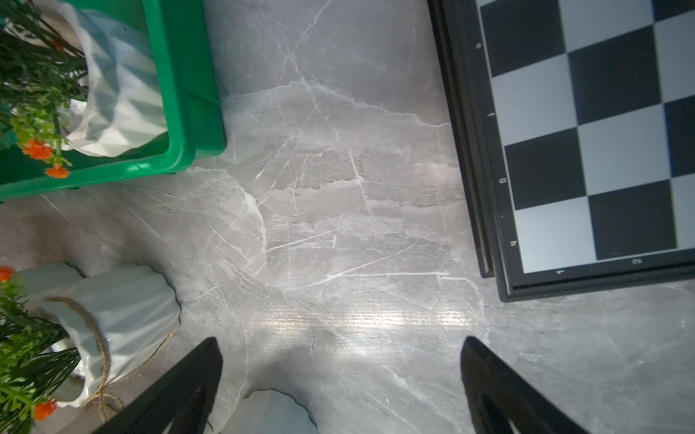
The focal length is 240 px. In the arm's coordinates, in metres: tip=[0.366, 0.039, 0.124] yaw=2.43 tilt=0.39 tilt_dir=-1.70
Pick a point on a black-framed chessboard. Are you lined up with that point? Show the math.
Black-framed chessboard: at (602, 131)
Spot straight below the gripper: (372, 258)
Gap right in the picture ~ 0.123 m
Gap up in the picture ~ 0.086 m
Picture right, in the arm's axes = (cos(yaw), sin(yaw)) = (cos(2.43), sin(2.43)) = (-0.757, 0.653)
Picture up, in the arm's axes = (-sin(yaw), cos(yaw)) = (-0.653, -0.757)
Move = gap right * picture right + gap up * picture up = 0.123 * (-0.757, 0.653) + 0.086 * (-0.653, -0.757) = (-0.149, 0.015) m
Goal = tip + move = (0.366, 0.039) + (-0.149, 0.015) = (0.217, 0.054) m
Length of the move = sqrt((-0.149)**2 + 0.015**2) = 0.150 m
Lined up (within 0.02 m)? 0.150 >= 0.02, so no
